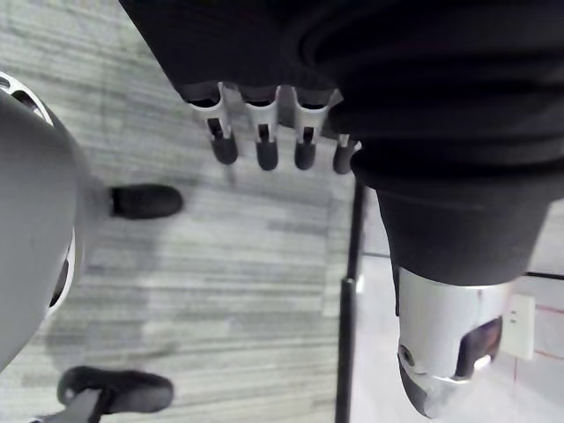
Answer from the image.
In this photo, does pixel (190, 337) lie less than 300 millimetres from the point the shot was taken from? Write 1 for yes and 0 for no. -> 0
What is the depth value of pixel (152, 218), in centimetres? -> Its depth is about 52.6 centimetres.
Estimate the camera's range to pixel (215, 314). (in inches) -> The camera is 21.9 inches from pixel (215, 314).
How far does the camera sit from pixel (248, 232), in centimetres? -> It's 59.6 centimetres away.
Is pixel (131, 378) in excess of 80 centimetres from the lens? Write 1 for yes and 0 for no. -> 0
